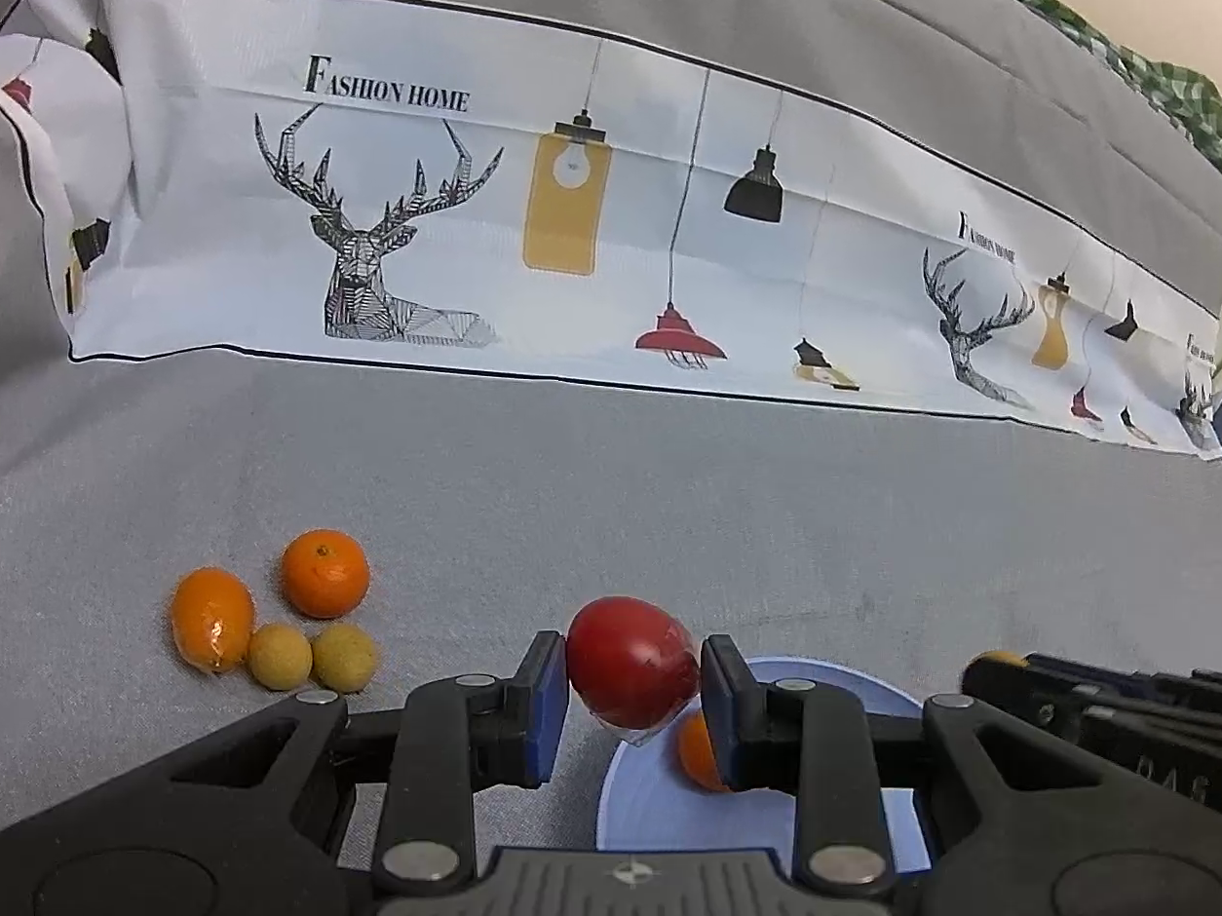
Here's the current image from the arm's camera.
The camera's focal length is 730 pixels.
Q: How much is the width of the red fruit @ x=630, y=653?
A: 0.029 meters.
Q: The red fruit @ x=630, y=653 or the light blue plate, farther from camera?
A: The light blue plate.
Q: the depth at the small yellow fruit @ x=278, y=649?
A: 0.242 meters.
